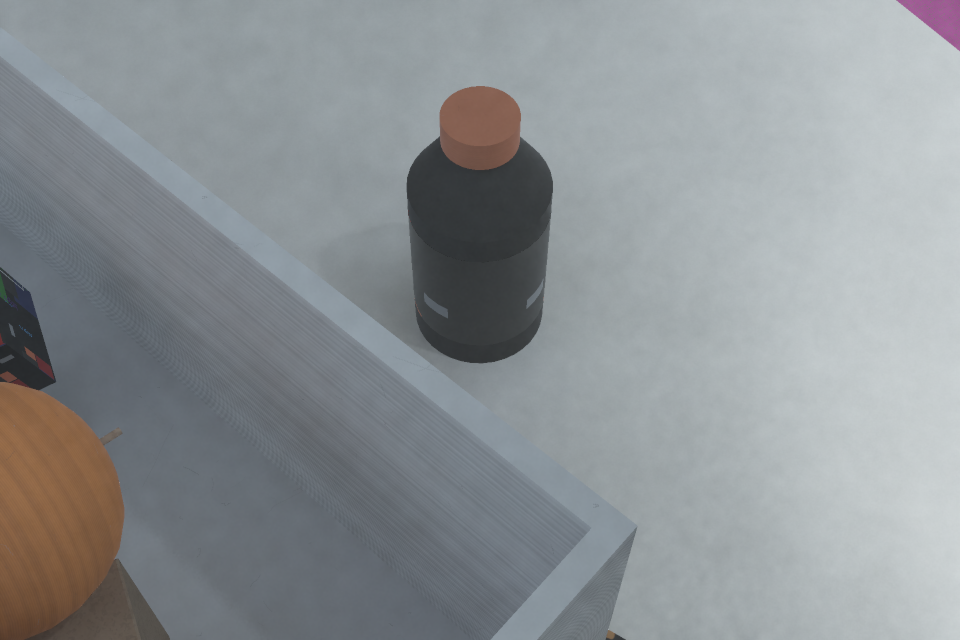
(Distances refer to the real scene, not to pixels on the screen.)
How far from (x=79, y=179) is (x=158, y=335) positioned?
0.292 ft

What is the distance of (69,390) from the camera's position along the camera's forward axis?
1.667ft

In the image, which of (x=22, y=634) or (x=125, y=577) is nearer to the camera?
(x=22, y=634)

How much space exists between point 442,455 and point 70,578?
4.35 inches

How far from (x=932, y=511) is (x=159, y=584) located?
0.313m

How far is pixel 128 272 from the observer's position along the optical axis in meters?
0.451

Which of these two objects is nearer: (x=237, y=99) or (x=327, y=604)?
(x=327, y=604)

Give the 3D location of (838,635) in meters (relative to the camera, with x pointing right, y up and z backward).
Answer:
(0.138, -0.122, -0.455)

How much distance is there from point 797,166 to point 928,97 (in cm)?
8.9

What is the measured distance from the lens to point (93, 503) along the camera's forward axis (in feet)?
1.103

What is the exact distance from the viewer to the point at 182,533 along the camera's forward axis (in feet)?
1.548

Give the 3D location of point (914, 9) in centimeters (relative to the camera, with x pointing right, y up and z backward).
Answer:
(64.5, 46.1, -174.9)

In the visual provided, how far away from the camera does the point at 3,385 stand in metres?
0.347

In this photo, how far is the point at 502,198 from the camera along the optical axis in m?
0.443

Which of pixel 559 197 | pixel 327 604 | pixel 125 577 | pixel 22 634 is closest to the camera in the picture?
pixel 22 634

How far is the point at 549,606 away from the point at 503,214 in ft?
0.643

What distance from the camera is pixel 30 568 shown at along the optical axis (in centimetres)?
32.2

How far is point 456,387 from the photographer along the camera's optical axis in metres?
0.317

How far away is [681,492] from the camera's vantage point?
0.488m

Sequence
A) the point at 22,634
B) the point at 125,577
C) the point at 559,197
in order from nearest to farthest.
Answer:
the point at 22,634, the point at 125,577, the point at 559,197

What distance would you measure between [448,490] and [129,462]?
0.193 meters

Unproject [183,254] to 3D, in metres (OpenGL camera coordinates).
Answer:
(-0.097, 0.021, -0.386)

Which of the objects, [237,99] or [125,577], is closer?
[125,577]
